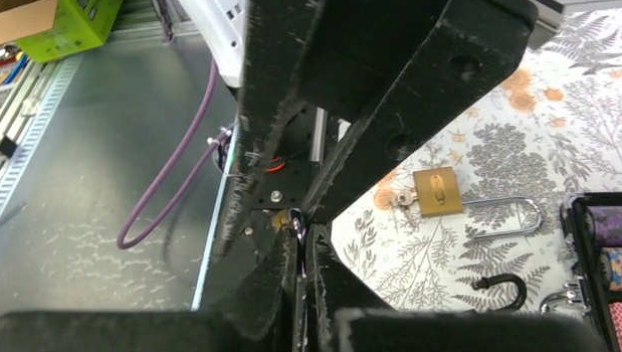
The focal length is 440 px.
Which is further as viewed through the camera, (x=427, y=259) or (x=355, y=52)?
(x=427, y=259)

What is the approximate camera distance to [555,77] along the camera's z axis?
0.56 metres

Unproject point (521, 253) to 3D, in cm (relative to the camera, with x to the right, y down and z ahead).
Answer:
(21.8, 8.1, 45.1)

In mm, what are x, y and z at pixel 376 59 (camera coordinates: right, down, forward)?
(20, -36, 134)

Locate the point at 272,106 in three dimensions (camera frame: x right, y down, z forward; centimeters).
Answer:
(-1.2, -2.1, 13.3)

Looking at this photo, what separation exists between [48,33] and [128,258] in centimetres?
46.7

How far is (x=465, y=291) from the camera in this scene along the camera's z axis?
0.44 meters

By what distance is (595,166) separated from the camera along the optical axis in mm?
487

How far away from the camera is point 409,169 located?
0.53 metres

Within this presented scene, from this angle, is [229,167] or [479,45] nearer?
[479,45]

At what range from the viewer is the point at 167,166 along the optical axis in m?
0.59

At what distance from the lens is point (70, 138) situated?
68.0 cm

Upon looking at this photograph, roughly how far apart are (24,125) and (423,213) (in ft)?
2.18

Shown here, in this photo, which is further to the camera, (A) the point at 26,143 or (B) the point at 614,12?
(A) the point at 26,143

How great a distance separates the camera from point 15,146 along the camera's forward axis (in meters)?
0.69

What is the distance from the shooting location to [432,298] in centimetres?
44.3

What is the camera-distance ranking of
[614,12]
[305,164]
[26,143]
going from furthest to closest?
[26,143] → [614,12] → [305,164]

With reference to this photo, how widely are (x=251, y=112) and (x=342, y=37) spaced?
3.6 centimetres

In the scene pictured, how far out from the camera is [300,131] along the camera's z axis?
55.9cm

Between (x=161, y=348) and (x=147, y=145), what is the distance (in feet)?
2.13

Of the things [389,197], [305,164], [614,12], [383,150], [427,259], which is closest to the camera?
[383,150]

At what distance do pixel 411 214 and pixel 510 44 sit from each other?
0.41 meters

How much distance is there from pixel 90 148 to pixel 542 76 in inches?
25.59
